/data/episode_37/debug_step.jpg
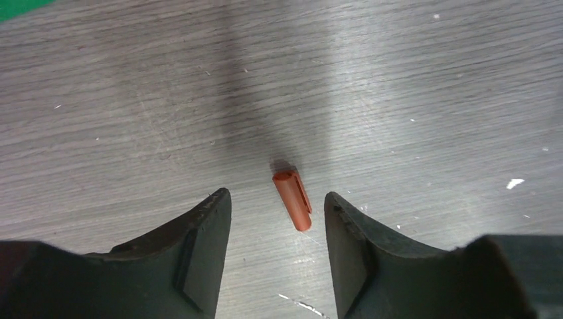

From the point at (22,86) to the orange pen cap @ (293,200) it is 14.3 cm.
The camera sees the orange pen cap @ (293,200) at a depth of 16.6 cm.
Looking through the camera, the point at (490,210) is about 20.2 cm away.
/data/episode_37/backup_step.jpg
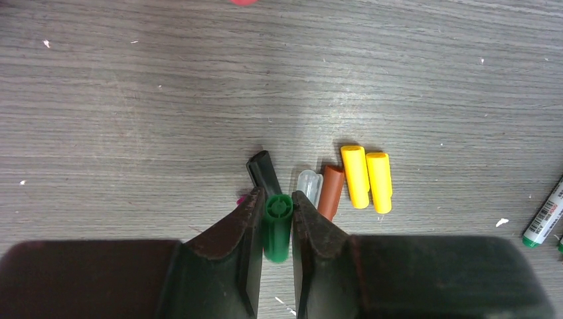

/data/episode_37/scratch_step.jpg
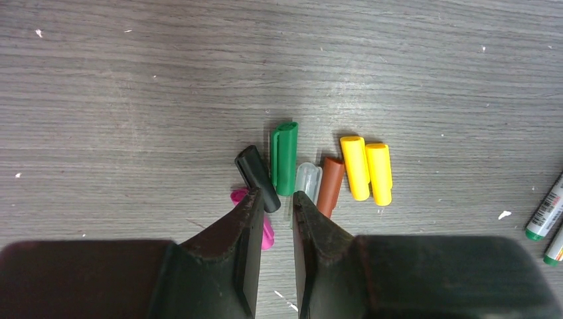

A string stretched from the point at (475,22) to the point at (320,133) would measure 10.3 cm.
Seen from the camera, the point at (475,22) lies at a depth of 15.5 cm.
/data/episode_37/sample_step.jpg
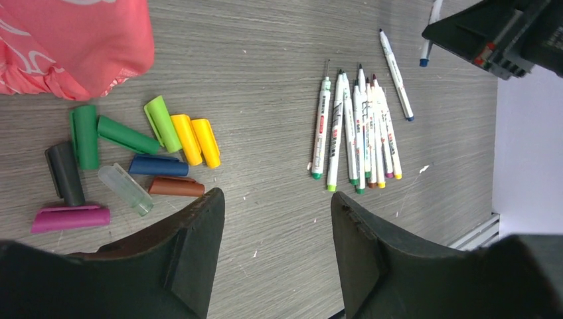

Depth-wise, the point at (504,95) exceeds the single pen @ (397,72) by 21.5 cm.
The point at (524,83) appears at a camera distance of 55.3 cm.
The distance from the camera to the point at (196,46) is 22.7 cm.
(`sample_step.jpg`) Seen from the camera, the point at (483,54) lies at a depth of 26.2 cm.
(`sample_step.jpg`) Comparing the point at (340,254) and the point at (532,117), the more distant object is the point at (532,117).
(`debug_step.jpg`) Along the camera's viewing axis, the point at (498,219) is 20.8 cm out.
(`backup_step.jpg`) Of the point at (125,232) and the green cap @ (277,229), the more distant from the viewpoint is the point at (125,232).
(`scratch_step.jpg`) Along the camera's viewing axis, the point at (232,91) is 14.8 cm out.
